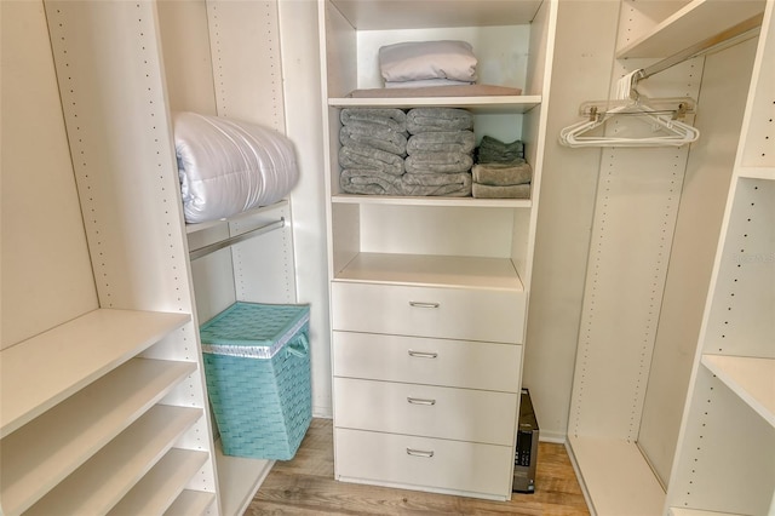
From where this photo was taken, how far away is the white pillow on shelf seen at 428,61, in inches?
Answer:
~60.6 in.
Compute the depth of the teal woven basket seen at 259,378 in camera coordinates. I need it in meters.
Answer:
~1.686 m.
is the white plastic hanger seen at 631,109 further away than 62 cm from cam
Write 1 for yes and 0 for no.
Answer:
1
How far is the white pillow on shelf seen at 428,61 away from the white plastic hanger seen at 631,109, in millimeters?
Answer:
~649 mm.
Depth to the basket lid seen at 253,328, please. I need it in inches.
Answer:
~69.2 in.
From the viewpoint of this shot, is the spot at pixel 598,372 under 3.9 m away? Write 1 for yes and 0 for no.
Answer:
1
